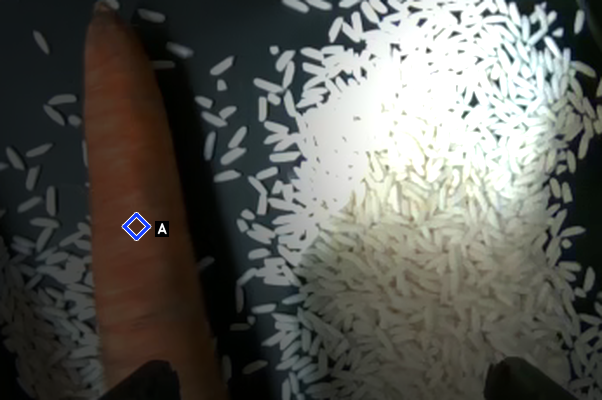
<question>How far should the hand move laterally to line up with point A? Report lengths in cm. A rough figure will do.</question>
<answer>left 4</answer>
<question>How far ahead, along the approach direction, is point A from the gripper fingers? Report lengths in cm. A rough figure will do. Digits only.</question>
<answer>3</answer>
